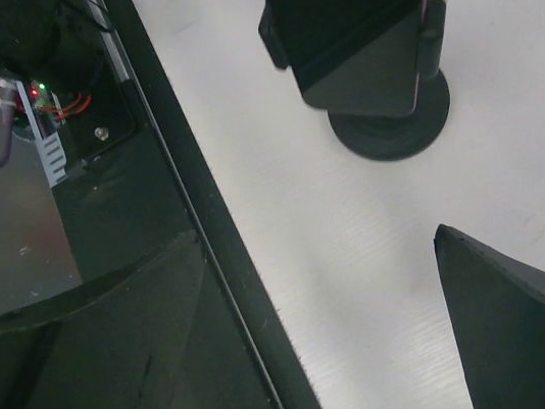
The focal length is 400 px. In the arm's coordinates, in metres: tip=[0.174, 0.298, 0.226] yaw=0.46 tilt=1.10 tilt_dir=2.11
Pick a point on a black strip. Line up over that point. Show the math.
Black strip: pixel (286, 373)
Where the gripper would land: (361, 260)
Error right in the picture: about -0.069 m
Error up in the picture: about -0.097 m
Picture right, in the arm's axes = (cos(yaw), sin(yaw)) = (cos(0.46), sin(0.46)) = (0.896, 0.444)
Picture up, in the arm's axes = (-sin(yaw), cos(yaw)) = (-0.444, 0.896)
Move = error right * picture right + error up * picture up = -0.069 * (0.896, 0.444) + (-0.097) * (-0.444, 0.896) = (-0.019, -0.118) m
New position = tip + move = (0.174, 0.298) + (-0.019, -0.118) = (0.155, 0.180) m
Length of the move = sqrt((-0.019)^2 + (-0.118)^2) = 0.120 m
Lined up already (within 0.02 m)? 0.120 >= 0.02, so no
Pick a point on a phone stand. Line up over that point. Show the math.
Phone stand: pixel (384, 139)
Where the gripper would land: (361, 260)
Error right in the picture: about 0.024 m
Error up in the picture: about 0.109 m
Picture right, in the arm's axes = (cos(yaw), sin(yaw)) = (cos(0.46), sin(0.46)) = (0.896, 0.444)
Picture up, in the arm's axes = (-sin(yaw), cos(yaw)) = (-0.444, 0.896)
Move = error right * picture right + error up * picture up = 0.024 * (0.896, 0.444) + 0.109 * (-0.444, 0.896) = (-0.027, 0.108) m
New position = tip + move = (0.174, 0.298) + (-0.027, 0.108) = (0.147, 0.406) m
Length of the move = sqrt((-0.027)^2 + 0.108^2) = 0.111 m
Lined up already (within 0.02 m)? 0.111 >= 0.02, so no
